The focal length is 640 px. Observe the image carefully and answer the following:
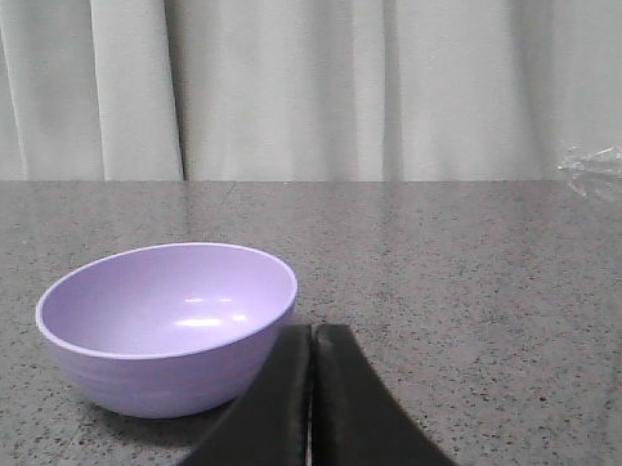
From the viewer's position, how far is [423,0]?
68.3 centimetres

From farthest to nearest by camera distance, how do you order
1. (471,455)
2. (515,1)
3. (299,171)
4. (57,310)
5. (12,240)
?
1. (299,171)
2. (515,1)
3. (12,240)
4. (57,310)
5. (471,455)

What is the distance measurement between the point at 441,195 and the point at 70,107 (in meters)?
0.432

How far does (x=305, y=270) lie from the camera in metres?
0.498

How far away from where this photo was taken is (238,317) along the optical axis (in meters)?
0.378

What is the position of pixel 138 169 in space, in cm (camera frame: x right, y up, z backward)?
(-20.2, 7.5, -74.9)

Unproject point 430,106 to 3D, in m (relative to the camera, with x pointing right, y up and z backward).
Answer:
(0.135, 0.144, -0.718)

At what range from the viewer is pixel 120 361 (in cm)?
27.8

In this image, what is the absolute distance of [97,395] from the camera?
300 mm

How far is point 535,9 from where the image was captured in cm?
68.1

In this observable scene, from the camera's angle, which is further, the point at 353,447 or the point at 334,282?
the point at 334,282

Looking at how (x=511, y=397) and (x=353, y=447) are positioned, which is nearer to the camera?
(x=353, y=447)

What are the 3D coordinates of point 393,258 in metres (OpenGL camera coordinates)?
(0.067, -0.021, -0.519)

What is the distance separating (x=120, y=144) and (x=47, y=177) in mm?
101

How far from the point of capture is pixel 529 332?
0.404 meters

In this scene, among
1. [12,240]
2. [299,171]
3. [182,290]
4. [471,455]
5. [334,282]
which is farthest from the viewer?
[299,171]

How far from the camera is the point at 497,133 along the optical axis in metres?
0.714

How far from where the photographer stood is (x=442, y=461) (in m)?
0.075

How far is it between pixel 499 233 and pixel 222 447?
522 millimetres

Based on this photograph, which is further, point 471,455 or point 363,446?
point 471,455

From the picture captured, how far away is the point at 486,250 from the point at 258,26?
0.360m

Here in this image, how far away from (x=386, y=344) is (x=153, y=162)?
44.5 centimetres

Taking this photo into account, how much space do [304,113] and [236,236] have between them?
0.213 meters
